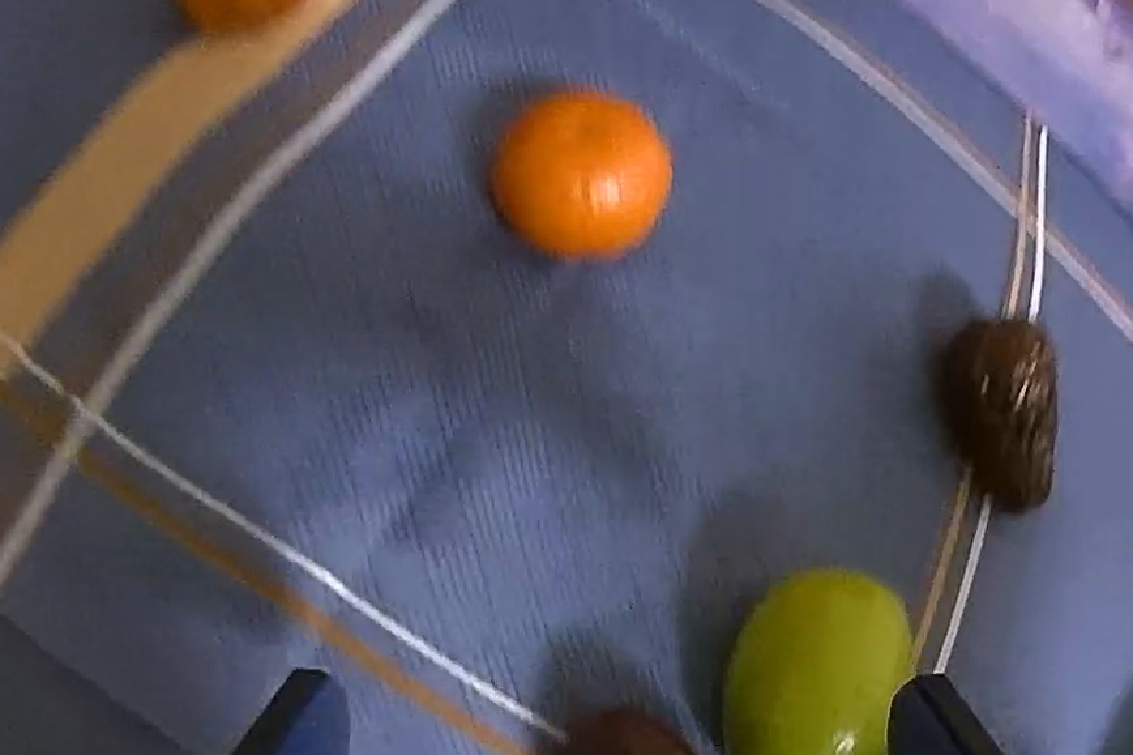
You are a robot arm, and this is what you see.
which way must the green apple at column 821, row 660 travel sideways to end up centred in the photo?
Left.

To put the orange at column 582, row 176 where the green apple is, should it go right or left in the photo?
Right.

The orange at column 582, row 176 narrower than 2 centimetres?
No.

